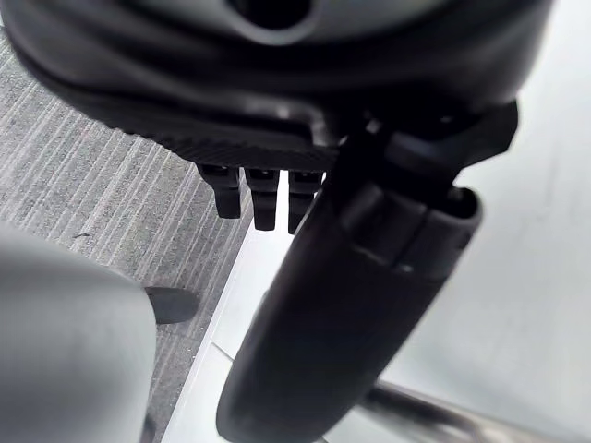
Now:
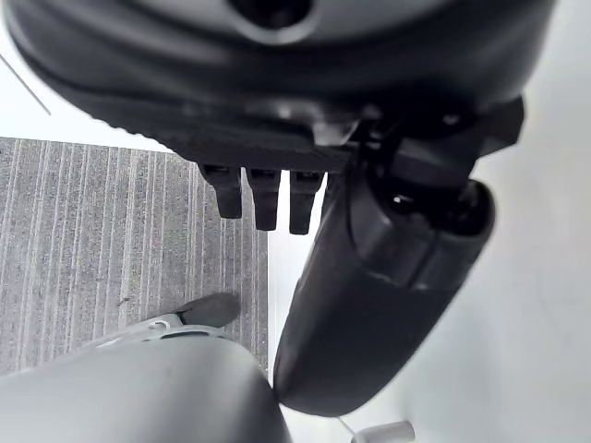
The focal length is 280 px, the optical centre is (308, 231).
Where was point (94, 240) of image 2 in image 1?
[82, 169]
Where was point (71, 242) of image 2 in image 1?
[59, 161]
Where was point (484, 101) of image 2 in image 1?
on the gripper
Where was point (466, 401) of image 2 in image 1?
hidden
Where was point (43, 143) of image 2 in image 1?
hidden
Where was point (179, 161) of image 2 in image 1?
hidden
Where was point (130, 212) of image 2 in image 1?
[128, 158]
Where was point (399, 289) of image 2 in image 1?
on the gripper
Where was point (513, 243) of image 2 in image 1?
hidden
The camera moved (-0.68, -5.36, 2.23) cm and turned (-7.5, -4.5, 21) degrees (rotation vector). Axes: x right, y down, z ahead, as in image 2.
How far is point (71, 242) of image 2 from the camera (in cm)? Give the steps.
Match in image 1: (59, 161)
Lens distortion: small
Without the rotation = (59, 161) rotated by (7.5, 4.5, -21) degrees = (77, 215)
Shift in y = 215 - 242 = -27 px
Pixels from centre = 215 - 231 = -16 px
Depth = (focal length * move down - pixels from centre * move ahead) / shift = (280 * (-5.36) - (-16) * 2.23) / (-27) = (-1500.8 - (-35.68)) / (-27) = -1465.12 / (-27) = 54.3 cm
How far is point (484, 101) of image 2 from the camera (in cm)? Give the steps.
Match in image 1: it moves with the camera, so can't triangulate
Depth by eye: about 4.9 cm
